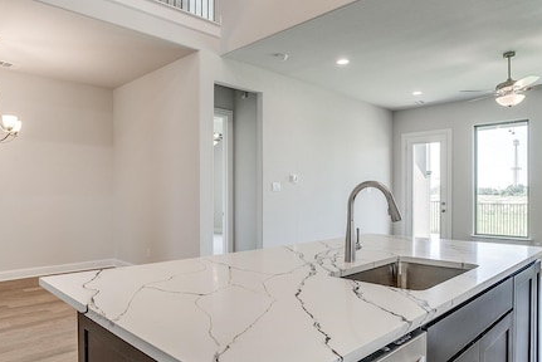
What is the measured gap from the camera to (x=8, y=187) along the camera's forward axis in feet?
15.9

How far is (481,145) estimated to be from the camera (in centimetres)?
701

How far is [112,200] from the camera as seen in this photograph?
5881mm

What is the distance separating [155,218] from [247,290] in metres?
4.08

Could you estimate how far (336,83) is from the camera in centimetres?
594

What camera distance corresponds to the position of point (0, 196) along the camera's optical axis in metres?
4.78

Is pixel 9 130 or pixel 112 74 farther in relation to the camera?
pixel 112 74

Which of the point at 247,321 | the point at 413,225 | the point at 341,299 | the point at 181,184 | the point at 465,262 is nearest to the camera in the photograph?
the point at 247,321

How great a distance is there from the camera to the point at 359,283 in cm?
131

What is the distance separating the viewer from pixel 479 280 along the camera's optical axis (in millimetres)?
1372

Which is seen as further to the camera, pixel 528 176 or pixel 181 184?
pixel 528 176

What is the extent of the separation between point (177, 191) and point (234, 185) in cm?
113

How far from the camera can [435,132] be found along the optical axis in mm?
7368

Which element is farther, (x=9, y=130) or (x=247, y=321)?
(x=9, y=130)

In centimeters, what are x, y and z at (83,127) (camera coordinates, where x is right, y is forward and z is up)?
(-280, 559, 80)

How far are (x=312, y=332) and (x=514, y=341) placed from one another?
54.9 inches

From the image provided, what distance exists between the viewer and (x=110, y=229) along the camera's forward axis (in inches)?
230

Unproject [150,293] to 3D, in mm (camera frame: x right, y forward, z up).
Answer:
(-376, 1161, -350)

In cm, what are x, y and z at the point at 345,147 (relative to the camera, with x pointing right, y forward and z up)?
(119, 655, 53)

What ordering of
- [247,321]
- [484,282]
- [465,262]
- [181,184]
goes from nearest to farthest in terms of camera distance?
1. [247,321]
2. [484,282]
3. [465,262]
4. [181,184]

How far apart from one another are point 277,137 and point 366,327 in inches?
176

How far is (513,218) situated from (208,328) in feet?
22.8

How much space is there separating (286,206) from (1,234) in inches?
149
